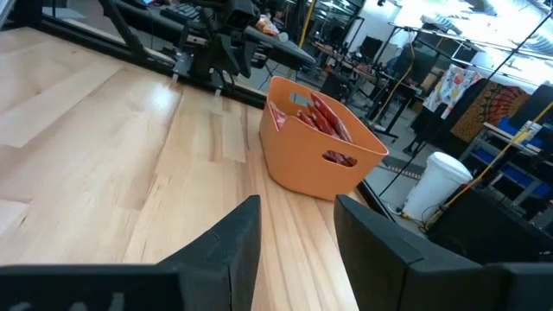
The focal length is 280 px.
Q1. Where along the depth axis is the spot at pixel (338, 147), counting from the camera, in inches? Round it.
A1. Maybe 16 in.

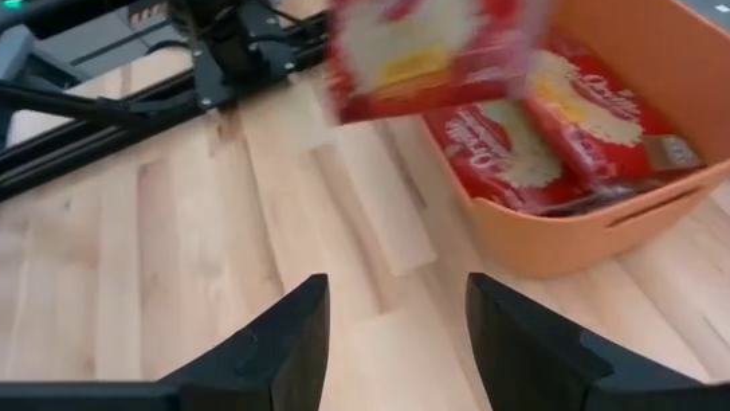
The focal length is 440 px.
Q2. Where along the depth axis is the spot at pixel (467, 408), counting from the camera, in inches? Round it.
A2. Maybe 12 in.

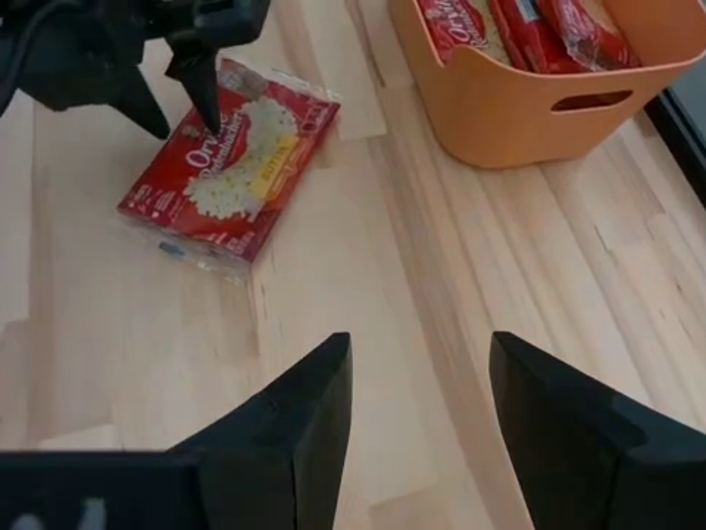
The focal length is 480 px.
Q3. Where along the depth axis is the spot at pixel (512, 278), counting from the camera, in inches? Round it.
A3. Maybe 14 in.

